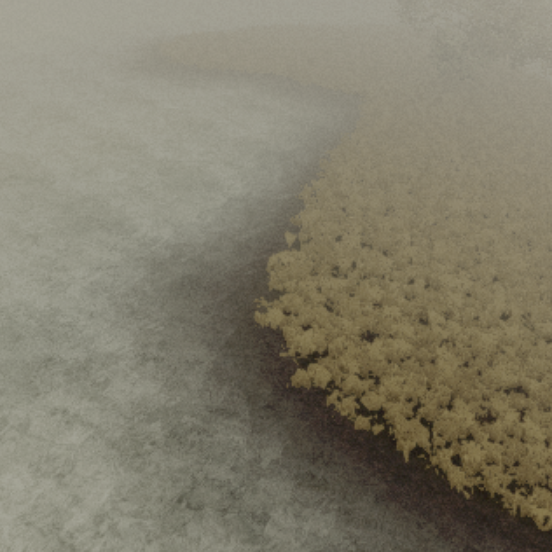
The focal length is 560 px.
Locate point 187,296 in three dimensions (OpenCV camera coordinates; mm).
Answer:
(-2687, 479, 17332)

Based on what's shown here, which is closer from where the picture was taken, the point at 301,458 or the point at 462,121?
the point at 301,458

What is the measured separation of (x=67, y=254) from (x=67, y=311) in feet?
9.81

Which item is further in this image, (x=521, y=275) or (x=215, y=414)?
(x=521, y=275)

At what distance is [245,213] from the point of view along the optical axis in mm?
21819

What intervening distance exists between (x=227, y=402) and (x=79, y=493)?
12.2ft

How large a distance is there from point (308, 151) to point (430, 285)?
37.7 feet

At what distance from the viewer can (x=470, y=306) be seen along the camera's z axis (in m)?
18.0

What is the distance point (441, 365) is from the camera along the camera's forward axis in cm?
1524

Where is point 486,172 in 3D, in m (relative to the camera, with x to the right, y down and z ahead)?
(10.49, -5.32, 27.47)

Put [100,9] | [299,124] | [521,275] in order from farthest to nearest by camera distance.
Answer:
[100,9]
[299,124]
[521,275]

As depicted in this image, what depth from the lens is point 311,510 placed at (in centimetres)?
1231

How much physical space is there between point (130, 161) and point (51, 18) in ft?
111

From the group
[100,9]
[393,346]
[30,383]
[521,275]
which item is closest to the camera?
[30,383]

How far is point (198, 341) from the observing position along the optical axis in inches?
623

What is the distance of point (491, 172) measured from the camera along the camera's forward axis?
89.4ft

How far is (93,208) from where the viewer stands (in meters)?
21.1

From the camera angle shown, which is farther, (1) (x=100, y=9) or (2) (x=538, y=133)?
(1) (x=100, y=9)

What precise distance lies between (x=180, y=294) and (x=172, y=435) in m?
5.04

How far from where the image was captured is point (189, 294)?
1742 centimetres

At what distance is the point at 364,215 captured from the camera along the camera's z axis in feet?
74.1

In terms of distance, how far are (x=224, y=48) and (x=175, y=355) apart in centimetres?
3325
